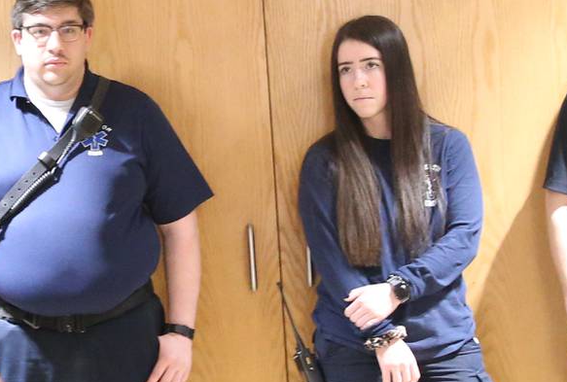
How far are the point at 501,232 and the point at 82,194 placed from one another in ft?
3.97

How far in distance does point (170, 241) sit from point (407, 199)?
0.65 meters

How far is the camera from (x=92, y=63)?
3084 mm

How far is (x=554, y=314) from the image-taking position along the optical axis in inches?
126

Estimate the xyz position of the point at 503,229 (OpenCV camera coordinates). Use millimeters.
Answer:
(618, 109, 3183)

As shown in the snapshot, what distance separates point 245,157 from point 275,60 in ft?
0.95

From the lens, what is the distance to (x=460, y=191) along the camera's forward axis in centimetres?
296

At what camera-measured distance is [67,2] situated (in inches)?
109

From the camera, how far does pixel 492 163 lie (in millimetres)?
3175

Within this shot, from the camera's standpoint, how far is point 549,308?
10.5 feet

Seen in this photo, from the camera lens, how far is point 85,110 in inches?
110

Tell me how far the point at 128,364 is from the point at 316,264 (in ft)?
1.88

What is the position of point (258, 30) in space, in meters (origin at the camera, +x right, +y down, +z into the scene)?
(-0.07, -0.46, 3.10)

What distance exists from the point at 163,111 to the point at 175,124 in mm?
52

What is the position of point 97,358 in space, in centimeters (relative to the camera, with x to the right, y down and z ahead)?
(-48, 43, 280)

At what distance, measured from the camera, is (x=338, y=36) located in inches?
120

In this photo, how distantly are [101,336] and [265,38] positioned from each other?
964mm

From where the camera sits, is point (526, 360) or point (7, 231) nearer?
point (7, 231)

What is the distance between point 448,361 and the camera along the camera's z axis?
293cm
